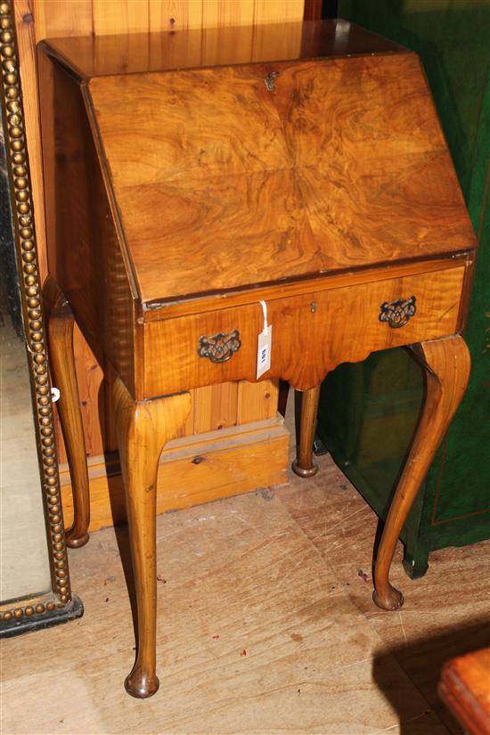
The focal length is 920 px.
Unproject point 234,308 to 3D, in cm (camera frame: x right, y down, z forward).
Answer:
(-2, -10, 162)

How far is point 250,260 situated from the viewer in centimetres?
161

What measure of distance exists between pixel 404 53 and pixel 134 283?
2.46 ft

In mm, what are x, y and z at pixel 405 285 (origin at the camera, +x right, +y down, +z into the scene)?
(308, -157, 1756)

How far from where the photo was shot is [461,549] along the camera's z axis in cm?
241

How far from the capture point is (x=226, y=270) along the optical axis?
1586 millimetres

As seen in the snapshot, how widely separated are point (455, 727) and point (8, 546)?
1.04 m

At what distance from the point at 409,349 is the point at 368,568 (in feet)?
2.29

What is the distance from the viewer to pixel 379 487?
248 centimetres

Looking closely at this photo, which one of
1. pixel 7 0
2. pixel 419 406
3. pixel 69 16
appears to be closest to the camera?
pixel 7 0

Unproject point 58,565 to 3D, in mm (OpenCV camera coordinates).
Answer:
(-426, 452, 2098)

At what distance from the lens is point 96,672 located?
2.03 metres

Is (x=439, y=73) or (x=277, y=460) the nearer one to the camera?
(x=439, y=73)

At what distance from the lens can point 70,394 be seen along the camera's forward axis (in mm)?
2135

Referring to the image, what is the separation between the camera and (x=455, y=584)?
2293mm

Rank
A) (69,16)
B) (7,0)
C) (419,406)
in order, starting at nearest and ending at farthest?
(7,0) < (69,16) < (419,406)

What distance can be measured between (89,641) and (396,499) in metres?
0.77

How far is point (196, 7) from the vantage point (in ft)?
6.41

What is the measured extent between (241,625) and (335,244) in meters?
0.98

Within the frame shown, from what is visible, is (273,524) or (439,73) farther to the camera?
(273,524)

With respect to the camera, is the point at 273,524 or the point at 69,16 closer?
the point at 69,16

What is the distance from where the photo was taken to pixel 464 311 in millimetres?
1852

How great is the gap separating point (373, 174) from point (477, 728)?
1.11 metres
